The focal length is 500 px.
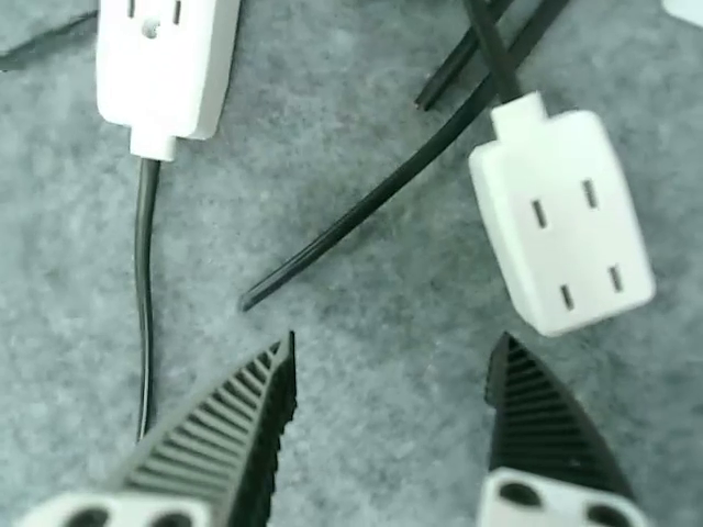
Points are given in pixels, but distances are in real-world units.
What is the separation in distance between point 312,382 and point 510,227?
6.5 centimetres

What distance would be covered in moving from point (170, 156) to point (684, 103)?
0.374 feet

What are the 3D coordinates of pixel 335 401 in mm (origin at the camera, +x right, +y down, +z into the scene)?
(-1, 37, 132)

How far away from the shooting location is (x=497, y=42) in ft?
0.332

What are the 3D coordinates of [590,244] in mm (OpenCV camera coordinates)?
(48, -3, 97)

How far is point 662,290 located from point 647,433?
0.039m

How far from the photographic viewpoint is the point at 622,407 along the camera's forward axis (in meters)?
0.128

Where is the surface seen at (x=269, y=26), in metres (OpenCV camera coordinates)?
(-0.016, -0.052, 0.111)

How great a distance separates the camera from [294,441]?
0.446 feet

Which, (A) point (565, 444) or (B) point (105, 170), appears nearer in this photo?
(A) point (565, 444)

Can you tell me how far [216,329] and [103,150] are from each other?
0.052 meters

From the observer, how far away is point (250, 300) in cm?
12.6

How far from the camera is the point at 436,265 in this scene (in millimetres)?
121

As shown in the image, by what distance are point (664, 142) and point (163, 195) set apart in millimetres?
116

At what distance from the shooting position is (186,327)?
129 millimetres

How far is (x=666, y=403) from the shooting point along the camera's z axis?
0.128 m

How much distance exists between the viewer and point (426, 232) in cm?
11.9

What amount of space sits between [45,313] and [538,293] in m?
0.121

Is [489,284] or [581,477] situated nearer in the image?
[581,477]

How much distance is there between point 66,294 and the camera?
0.130 metres

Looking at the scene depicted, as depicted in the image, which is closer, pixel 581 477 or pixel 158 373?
pixel 581 477
